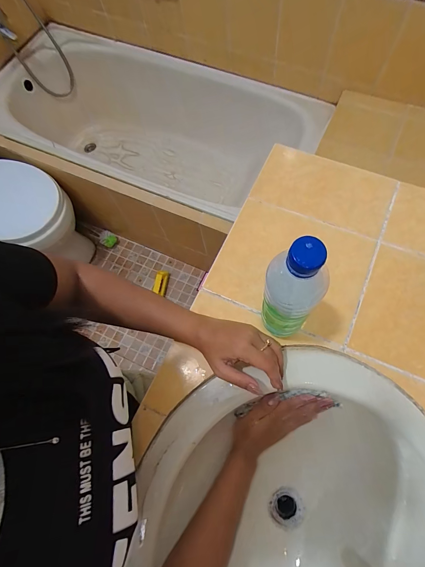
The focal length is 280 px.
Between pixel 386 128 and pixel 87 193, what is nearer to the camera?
pixel 386 128

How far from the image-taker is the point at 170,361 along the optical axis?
17.28 inches

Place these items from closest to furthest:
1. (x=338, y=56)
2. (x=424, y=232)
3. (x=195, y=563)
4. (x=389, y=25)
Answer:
(x=195, y=563) → (x=424, y=232) → (x=389, y=25) → (x=338, y=56)

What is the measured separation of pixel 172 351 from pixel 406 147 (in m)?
1.097

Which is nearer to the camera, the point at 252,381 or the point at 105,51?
the point at 252,381

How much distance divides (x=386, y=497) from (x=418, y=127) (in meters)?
1.155

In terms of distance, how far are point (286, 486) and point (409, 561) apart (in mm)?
198

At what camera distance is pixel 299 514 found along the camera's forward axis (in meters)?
0.462

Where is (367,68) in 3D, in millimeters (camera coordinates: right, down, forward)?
(583, -794, 1046)

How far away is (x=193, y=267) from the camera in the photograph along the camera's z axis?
1536mm

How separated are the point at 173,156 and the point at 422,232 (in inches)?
59.39

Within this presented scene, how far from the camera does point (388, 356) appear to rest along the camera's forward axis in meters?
0.403

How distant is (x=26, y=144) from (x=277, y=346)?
57.94 inches

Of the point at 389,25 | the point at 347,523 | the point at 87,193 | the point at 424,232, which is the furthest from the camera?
the point at 87,193

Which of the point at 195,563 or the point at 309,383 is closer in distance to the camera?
the point at 195,563

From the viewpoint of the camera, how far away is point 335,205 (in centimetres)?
50.2

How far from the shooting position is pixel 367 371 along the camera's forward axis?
0.399m

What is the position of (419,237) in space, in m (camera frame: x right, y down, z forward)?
(0.366, -0.079, 0.468)

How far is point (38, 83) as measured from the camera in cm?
172.8

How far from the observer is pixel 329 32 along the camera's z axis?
3.314 feet

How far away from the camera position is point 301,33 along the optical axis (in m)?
1.065

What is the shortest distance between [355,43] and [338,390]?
120.1cm

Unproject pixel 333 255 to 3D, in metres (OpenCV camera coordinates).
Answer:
(0.209, -0.046, 0.466)
